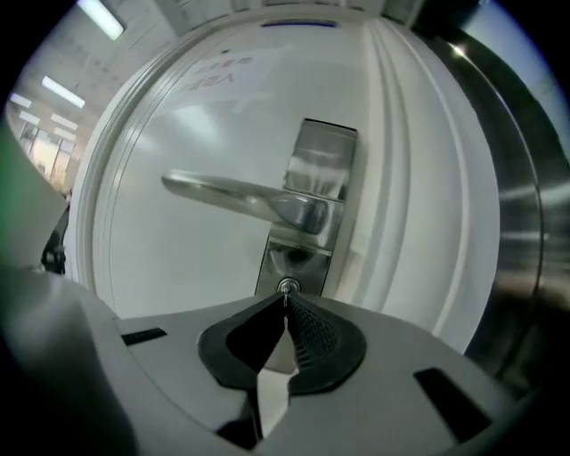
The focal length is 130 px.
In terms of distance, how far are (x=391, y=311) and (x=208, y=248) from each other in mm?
202

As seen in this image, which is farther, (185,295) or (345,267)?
(185,295)

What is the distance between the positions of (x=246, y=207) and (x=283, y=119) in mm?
148

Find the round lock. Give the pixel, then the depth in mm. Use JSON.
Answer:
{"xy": [288, 286], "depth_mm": 126}

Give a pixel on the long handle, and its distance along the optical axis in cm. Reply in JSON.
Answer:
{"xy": [234, 196], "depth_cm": 8.0}

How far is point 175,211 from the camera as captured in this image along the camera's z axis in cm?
16.3

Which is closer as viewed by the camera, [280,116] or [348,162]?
[348,162]

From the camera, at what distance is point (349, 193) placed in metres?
0.133

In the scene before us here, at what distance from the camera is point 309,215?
0.077 m

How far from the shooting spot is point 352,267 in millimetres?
116

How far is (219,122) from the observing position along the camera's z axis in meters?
0.165

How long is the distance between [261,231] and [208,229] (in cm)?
6.9

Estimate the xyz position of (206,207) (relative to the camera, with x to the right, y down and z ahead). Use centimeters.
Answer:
(-10.1, -2.5, 15.6)

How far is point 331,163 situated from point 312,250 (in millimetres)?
95

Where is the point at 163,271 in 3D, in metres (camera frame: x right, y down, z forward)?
(-0.190, 0.068, 0.161)

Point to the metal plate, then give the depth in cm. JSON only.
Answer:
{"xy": [321, 160], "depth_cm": 13.6}

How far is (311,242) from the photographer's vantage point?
0.413 ft

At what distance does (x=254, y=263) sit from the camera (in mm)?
143

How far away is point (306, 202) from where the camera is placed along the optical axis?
0.077m

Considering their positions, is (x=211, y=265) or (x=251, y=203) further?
(x=211, y=265)
